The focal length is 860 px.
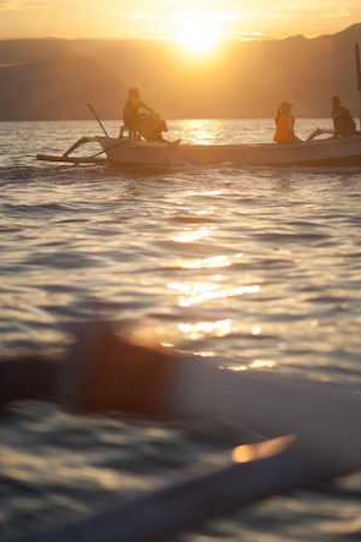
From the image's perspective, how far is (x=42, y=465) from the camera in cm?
398

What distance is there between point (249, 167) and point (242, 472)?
23.3 meters

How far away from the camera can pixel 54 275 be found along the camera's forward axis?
8720mm

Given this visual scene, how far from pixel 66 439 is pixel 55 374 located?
1.11 meters

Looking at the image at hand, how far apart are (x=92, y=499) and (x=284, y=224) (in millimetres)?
9998

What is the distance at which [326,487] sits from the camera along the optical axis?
3720 mm

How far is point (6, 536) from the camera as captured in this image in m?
3.29

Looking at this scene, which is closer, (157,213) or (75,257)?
(75,257)

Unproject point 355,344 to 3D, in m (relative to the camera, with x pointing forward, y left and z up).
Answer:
(5.92, -1.19, -0.50)

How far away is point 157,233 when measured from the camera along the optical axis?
1260 cm

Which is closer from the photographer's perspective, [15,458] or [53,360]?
[15,458]

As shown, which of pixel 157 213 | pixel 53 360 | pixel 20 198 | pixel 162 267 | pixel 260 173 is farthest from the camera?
pixel 260 173

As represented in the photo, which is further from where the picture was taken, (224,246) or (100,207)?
(100,207)

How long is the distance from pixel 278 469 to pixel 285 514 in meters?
0.42

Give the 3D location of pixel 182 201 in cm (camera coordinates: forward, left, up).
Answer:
(1830, -5, 147)

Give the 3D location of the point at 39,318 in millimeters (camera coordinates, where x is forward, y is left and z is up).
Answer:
(6740, 1100, -373)

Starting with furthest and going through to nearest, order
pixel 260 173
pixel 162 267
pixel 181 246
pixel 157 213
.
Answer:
1. pixel 260 173
2. pixel 157 213
3. pixel 181 246
4. pixel 162 267

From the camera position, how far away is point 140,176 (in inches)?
1012

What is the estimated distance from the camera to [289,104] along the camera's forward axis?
2507 centimetres

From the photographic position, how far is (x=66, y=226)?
13390 mm

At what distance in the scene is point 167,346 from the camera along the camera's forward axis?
596cm

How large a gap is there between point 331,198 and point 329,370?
12.8 meters

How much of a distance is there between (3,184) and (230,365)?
1853cm
